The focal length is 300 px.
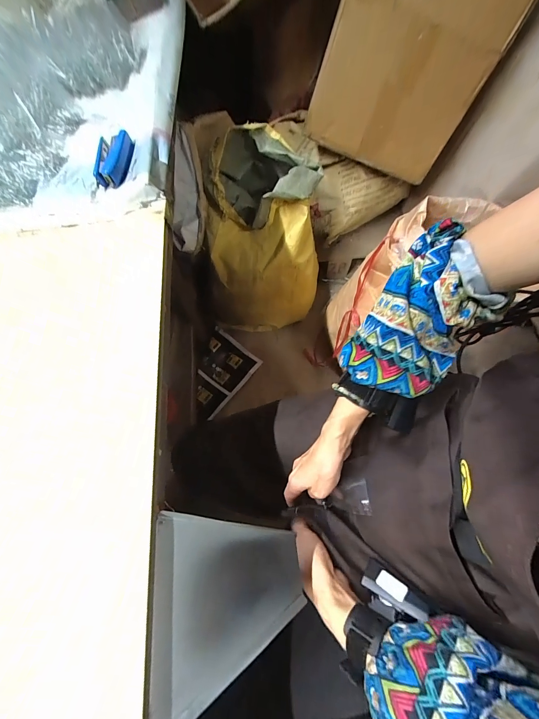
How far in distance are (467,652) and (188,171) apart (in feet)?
3.054

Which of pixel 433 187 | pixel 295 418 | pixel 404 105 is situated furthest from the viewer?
pixel 433 187

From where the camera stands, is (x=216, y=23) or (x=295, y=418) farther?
(x=216, y=23)

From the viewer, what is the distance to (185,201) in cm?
73.3

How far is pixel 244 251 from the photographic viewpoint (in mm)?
856

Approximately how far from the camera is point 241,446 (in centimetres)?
49.2

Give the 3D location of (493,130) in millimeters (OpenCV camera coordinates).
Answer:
(549, -561, 731)

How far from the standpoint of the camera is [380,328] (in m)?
0.321

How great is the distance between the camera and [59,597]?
32.5cm

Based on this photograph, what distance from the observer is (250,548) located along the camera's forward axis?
0.973 feet

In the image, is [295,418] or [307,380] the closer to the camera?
[295,418]

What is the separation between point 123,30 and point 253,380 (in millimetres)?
842

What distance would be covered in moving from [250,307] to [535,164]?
0.777 metres

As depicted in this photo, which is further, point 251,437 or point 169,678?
point 251,437

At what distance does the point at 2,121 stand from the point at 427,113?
0.997 m

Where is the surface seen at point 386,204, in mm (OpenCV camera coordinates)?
(400, -530, 1019)

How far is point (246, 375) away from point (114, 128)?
72.5cm

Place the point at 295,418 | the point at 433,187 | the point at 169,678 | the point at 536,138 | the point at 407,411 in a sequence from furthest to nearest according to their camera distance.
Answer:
the point at 433,187, the point at 536,138, the point at 295,418, the point at 407,411, the point at 169,678

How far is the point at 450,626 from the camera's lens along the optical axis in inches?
10.19

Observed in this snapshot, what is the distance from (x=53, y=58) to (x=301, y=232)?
0.558 meters

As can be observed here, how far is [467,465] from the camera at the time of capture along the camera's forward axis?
0.782 feet

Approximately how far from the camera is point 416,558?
0.310m

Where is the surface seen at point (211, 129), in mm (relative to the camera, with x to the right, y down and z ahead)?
(-158, -631, 818)
